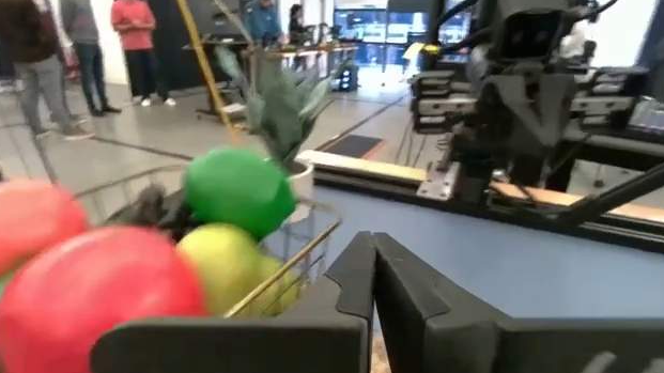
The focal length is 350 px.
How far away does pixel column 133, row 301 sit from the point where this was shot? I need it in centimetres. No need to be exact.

That's 15 cm.

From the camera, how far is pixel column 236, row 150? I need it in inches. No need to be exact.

Depth: 11 in.

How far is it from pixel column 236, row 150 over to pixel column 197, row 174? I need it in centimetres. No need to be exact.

I get 4 cm.

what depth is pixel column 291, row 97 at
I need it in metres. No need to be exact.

Close to 0.44 m.

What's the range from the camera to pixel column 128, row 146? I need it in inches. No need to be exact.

Around 145 in.

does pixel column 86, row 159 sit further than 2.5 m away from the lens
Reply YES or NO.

YES.

